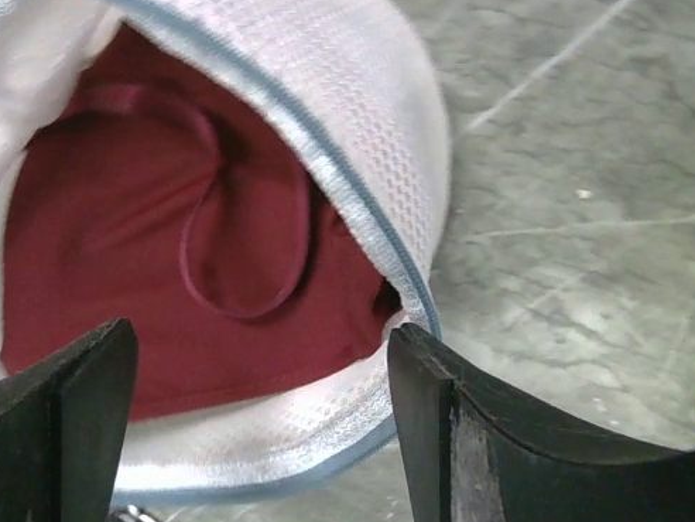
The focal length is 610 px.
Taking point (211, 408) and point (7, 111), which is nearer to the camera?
point (7, 111)

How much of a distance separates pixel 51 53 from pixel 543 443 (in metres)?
0.164

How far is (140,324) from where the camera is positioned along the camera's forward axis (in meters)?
0.205

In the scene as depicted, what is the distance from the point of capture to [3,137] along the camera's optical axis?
0.589ft

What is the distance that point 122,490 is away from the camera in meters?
0.186

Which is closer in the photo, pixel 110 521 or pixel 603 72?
pixel 603 72

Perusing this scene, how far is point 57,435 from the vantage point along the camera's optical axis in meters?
0.094

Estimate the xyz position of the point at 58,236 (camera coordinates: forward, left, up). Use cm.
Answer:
(20.6, 10.2, 0.8)

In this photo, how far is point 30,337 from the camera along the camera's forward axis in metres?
0.207

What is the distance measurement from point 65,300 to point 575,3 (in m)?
0.222

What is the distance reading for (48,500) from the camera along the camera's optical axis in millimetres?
90

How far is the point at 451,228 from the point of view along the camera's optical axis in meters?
0.268

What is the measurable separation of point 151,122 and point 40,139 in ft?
0.129

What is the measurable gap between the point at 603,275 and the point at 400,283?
14.6 cm

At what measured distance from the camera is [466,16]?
25.3 centimetres

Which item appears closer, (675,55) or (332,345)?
(332,345)

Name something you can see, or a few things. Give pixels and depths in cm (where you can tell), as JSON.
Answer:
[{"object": "round white mesh laundry bag", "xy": [339, 81]}, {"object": "limp dark-red fabric bra", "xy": [129, 279], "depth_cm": 20.7}]

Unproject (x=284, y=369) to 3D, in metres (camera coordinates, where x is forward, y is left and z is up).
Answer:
(0.196, 0.021, -0.035)
